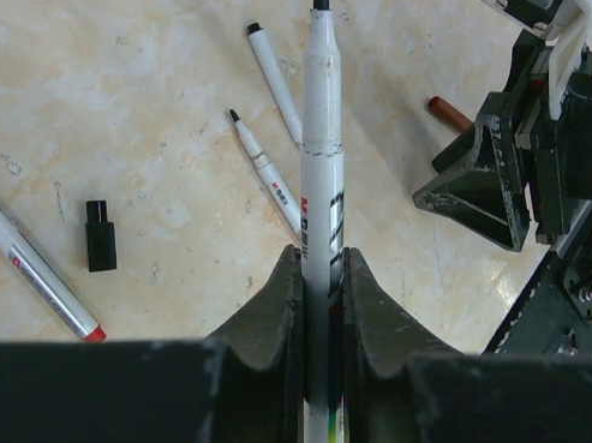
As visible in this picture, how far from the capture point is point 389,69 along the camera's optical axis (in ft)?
1.04

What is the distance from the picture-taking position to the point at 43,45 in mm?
220

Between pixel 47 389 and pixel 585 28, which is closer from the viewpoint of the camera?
pixel 47 389

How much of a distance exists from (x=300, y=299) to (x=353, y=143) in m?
0.21

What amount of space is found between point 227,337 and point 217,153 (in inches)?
7.55

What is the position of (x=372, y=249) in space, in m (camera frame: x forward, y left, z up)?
(0.315, -0.052, -0.018)

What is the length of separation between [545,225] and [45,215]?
0.25 metres

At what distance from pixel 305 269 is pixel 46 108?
0.570 ft

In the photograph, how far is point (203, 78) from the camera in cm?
25.6

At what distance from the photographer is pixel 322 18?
9.2 centimetres

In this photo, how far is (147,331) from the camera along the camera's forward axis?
9.73 inches

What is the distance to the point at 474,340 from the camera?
36.6 centimetres

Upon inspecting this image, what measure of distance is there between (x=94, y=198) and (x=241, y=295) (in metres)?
0.09

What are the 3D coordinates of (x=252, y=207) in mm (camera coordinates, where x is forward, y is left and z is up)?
(273, 25, 9)

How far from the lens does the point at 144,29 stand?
0.789 ft

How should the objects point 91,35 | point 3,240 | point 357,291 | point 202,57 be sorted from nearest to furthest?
point 357,291, point 3,240, point 91,35, point 202,57

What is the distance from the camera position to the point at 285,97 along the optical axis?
0.27m

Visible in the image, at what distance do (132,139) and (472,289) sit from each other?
0.887ft

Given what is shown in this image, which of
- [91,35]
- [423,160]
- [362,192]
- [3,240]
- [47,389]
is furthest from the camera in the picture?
[423,160]

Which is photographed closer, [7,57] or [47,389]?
[47,389]

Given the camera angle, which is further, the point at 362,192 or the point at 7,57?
the point at 362,192

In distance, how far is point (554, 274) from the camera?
41.0 centimetres

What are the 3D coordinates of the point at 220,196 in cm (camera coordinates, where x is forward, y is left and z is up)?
(26.3, 4.2, 1.4)
